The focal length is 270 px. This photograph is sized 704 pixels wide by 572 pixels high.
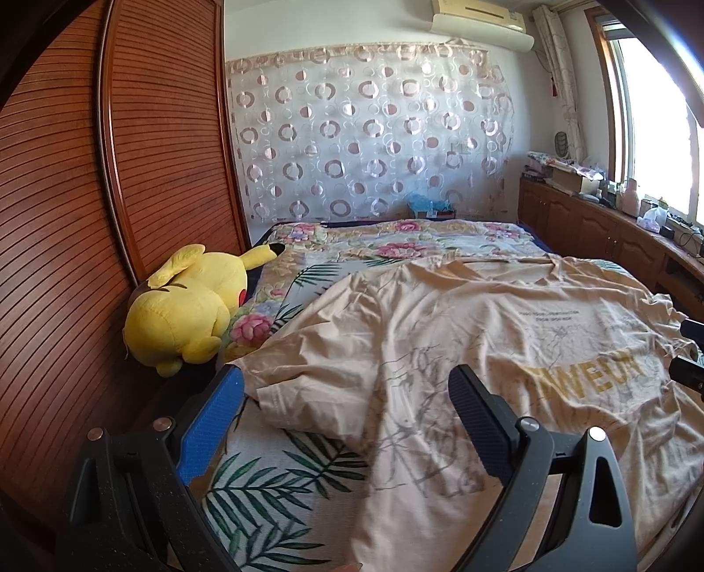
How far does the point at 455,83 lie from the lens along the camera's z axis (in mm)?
1431

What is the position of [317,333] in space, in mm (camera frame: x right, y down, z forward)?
(-27, 35, 255)

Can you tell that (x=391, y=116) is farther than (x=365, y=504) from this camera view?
Yes

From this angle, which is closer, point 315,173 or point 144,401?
point 144,401

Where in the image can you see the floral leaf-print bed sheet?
(282,484)

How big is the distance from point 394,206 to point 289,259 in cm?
123.1

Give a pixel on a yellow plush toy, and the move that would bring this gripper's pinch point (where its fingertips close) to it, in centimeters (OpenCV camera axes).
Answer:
(189, 308), offset (-30.9, -0.9, 34.9)

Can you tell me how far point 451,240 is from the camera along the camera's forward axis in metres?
1.19

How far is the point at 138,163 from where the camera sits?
1.668 ft

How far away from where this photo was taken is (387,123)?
1.66 meters

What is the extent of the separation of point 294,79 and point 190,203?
56.62 inches

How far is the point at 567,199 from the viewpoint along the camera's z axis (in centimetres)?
124.4

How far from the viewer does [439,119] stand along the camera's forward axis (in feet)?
5.29

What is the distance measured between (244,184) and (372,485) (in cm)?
216.8

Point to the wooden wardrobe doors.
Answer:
(88, 198)

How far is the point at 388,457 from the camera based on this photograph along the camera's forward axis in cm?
15.0

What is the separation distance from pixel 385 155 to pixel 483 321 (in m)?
1.85

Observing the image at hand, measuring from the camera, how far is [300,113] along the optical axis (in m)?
1.62

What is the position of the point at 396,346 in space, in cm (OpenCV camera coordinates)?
(4.9, 4.8, 25.4)

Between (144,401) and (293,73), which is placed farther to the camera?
(293,73)
